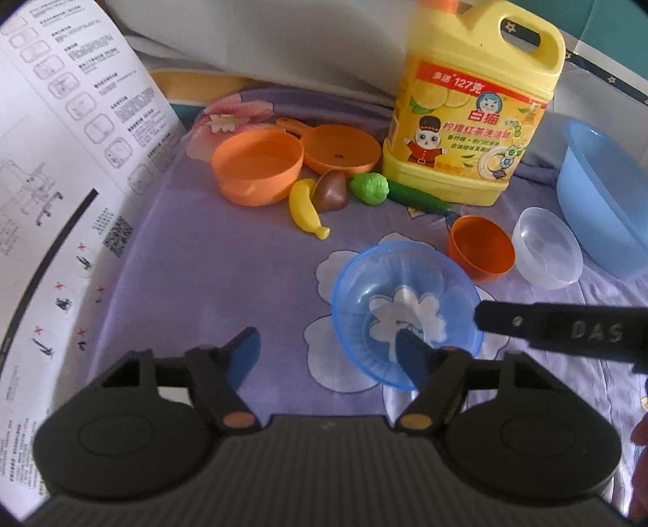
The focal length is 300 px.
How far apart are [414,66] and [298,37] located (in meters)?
0.162

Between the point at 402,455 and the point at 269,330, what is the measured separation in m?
0.175

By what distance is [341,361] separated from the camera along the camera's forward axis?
0.671ft

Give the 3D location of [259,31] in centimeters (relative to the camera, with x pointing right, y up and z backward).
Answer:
(-8.0, 27.4, -27.7)

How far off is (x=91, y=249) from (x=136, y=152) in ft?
0.488

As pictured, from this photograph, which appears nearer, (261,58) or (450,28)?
(450,28)

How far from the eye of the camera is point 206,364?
0.086 m

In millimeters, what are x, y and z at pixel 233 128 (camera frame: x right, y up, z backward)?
(-119, 169, -347)

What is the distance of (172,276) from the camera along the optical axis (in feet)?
0.754

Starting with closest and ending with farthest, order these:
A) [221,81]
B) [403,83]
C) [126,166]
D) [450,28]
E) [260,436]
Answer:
[260,436]
[450,28]
[403,83]
[126,166]
[221,81]

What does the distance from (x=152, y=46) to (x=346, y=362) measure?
468 mm

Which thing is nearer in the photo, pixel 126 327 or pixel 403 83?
pixel 126 327

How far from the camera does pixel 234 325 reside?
0.213 metres

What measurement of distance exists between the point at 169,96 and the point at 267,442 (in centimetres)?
49.3

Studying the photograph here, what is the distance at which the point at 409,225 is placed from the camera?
0.286m

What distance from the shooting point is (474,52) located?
176 millimetres

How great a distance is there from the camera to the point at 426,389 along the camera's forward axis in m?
0.073

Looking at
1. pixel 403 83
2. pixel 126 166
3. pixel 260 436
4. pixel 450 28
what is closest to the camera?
pixel 260 436

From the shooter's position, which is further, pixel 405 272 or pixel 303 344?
pixel 405 272

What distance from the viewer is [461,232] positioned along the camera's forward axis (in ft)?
0.840

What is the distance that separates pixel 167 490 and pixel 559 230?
368 mm

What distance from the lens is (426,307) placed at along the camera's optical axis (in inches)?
9.23

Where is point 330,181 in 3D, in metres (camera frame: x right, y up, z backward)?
(0.004, 0.075, -0.280)
